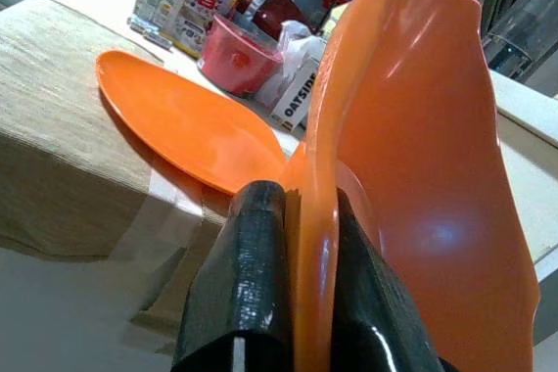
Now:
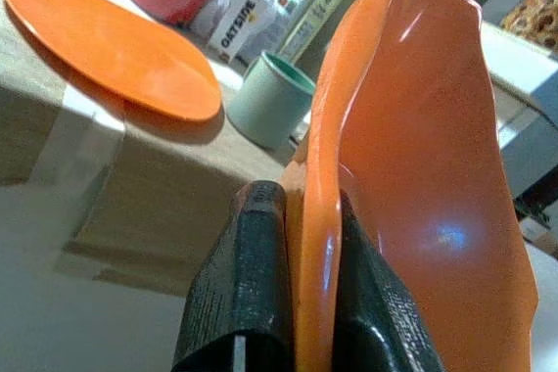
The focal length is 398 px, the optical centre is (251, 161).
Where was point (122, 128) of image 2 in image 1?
[201, 212]
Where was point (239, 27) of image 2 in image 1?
[303, 98]
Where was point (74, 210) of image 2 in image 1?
[147, 286]
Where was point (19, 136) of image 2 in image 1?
[106, 219]
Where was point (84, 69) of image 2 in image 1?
[167, 155]
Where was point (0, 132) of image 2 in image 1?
[91, 216]
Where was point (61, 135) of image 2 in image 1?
[144, 219]
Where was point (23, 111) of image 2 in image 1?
[113, 197]
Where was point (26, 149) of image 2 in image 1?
[112, 230]
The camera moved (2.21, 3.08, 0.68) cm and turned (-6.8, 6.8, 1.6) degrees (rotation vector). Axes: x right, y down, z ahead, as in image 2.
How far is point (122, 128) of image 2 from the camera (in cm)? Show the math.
Same point in image 1: (201, 212)
Lens distortion: small
Corrected for the turn = (201, 212) rotated by (6.8, -6.8, -1.6) degrees = (153, 167)
Parallax in y = 167 − 128 = 39 px
Pixels from centre = 167 − 161 = 6 px
Depth = (focal length × move down − pixels from centre × move ahead) ÷ parallax = (398 × 3.08 − 6 × 0.68) ÷ 39 = (1225.84 − 4.08) ÷ 39 = 1221.76 ÷ 39 = 31.3 cm
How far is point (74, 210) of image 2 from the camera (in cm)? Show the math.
Same point in image 1: (147, 286)
Lens distortion: small
Corrected for the turn = (147, 286) rotated by (6.8, -6.8, -1.6) degrees = (102, 243)
Parallax in y = 243 − 210 = 33 px
Pixels from centre = 243 − 161 = 82 px
Depth = (focal length × move down − pixels from centre × move ahead) ÷ parallax = (398 × 3.08 − 82 × 0.68) ÷ 33 = (1225.84 − 55.76) ÷ 33 = 1170.08 ÷ 33 = 35.5 cm
